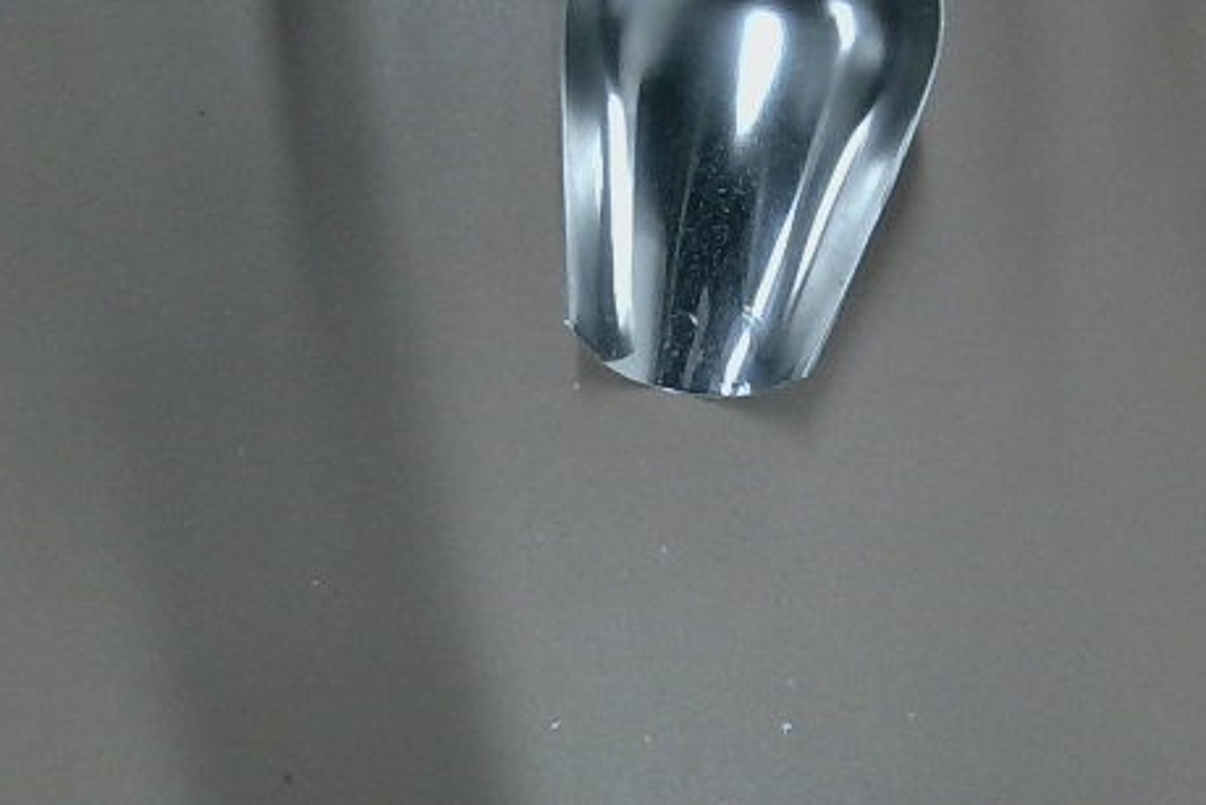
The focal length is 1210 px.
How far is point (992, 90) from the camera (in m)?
0.347
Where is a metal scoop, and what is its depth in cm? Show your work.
Location: (753, 38)
Edge pixels: (564, 93), (926, 93)
Span in pixels = 926 - 564 = 362 px
Real span ≈ 9.5 cm
Distance = focal length · real span / span in pixels = 1210 · 9.5 / 362 = 31.8 cm
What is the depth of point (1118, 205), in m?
0.349
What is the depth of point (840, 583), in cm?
35.2
